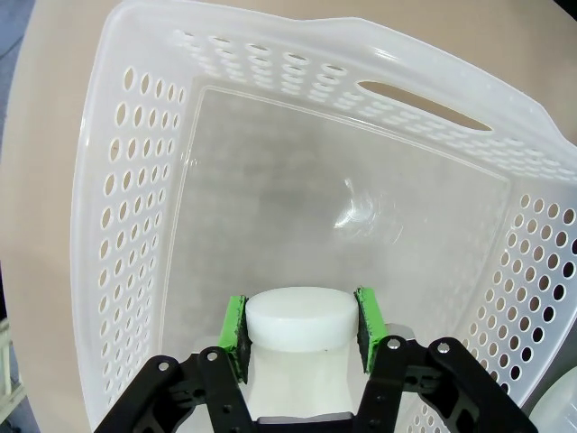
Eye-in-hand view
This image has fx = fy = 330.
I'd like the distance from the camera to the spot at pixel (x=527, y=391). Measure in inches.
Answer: ~4.6 in.
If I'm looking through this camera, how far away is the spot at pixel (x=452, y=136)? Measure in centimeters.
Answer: ~13.1 cm.
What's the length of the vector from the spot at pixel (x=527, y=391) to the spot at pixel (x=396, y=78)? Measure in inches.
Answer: ~6.3 in.
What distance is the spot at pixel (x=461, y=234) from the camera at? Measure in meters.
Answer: ~0.171 m.
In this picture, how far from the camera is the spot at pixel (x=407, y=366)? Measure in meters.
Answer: ~0.095 m.
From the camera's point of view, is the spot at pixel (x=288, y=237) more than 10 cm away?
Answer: Yes.
